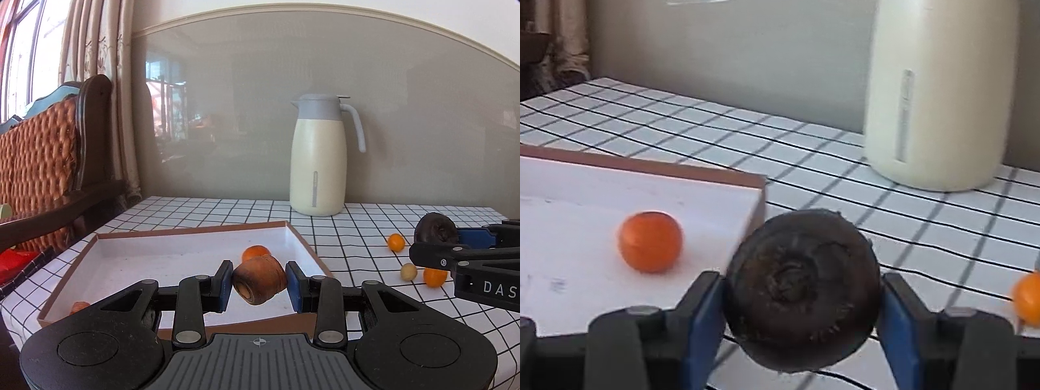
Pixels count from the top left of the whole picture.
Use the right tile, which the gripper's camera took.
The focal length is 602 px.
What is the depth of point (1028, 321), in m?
0.34
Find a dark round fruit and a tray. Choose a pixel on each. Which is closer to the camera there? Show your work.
Dark round fruit: pixel (805, 295), depth ≈ 12.8 cm
Tray: pixel (536, 194), depth ≈ 45.9 cm
Compare the depths: 12.8 < 45.9
Closer to the camera: dark round fruit
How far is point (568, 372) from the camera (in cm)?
8.5
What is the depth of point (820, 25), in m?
0.69
